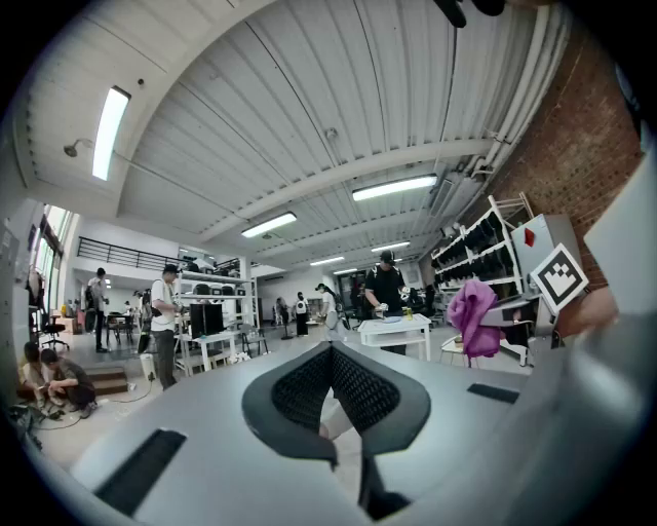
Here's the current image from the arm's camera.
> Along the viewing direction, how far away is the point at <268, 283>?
Its depth is about 5.84m.
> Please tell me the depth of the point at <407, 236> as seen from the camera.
About 4.87m.
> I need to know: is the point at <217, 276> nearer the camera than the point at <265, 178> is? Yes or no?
No
